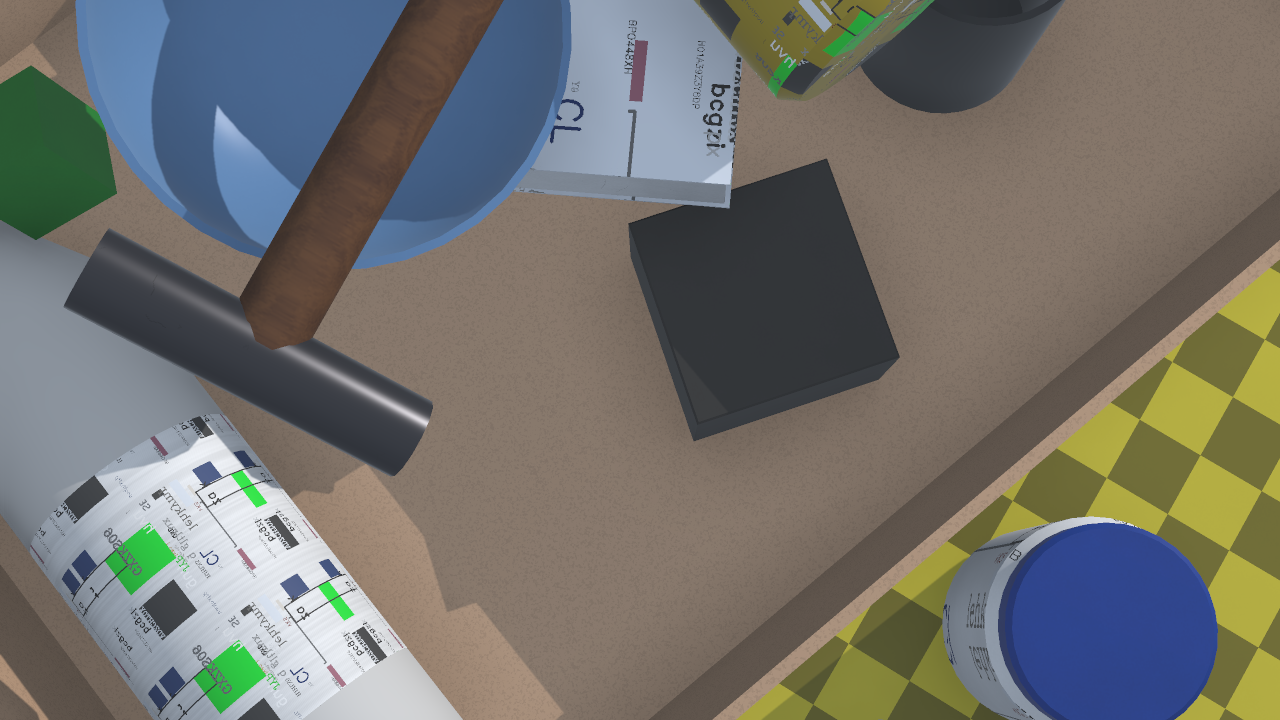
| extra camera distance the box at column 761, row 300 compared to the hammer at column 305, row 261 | 128 millimetres |
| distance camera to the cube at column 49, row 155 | 558 millimetres |
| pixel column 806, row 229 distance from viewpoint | 591 millimetres |
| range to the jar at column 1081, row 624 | 522 millimetres |
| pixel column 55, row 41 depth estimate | 669 millimetres |
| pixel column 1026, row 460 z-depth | 418 millimetres |
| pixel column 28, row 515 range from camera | 558 millimetres |
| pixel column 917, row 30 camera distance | 586 millimetres |
